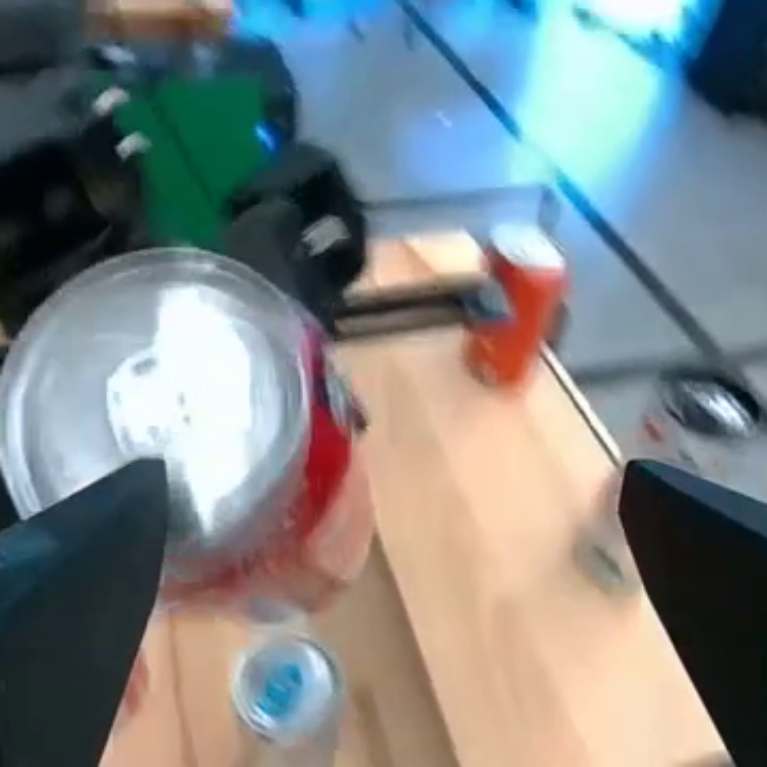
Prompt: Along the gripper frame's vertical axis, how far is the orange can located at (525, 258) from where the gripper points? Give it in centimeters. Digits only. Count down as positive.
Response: 4.1

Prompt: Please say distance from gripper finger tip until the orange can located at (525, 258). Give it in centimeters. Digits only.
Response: 42.9

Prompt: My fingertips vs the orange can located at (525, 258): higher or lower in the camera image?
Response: lower

